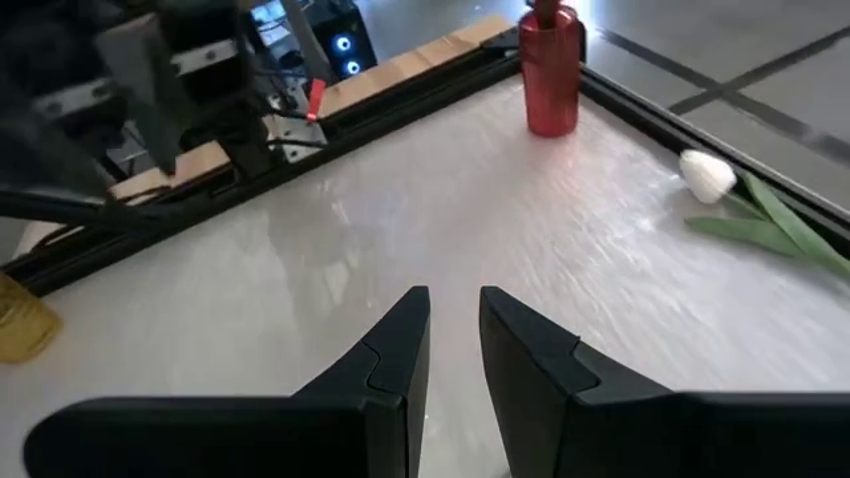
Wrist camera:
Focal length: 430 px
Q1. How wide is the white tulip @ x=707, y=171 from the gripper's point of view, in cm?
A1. Something like 2.9 centimeters.

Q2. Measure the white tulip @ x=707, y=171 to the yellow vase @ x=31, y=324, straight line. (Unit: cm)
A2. That's roughly 62.9 centimeters.

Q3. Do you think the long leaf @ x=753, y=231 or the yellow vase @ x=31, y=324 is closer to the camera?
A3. the long leaf

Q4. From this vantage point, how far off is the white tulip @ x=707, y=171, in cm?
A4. I'd say 32.9 centimeters.

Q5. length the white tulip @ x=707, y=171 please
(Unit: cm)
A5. About 4.5 centimeters, I think.

